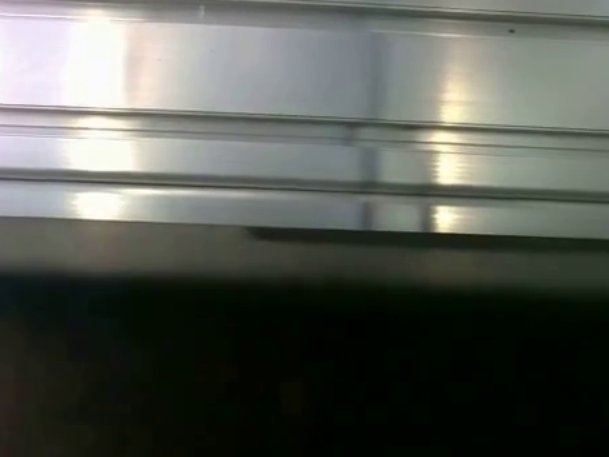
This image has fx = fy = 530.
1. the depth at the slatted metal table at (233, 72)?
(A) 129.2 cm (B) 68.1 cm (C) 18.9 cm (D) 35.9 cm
C
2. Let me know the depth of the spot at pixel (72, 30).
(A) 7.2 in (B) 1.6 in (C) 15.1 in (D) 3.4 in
A
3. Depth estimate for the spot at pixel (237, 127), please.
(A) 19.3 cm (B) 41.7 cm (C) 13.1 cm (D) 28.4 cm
A
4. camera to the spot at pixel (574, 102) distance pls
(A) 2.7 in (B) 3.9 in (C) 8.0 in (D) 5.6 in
C
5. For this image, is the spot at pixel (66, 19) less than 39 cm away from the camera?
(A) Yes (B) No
A
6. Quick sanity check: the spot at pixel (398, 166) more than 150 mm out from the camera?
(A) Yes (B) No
A
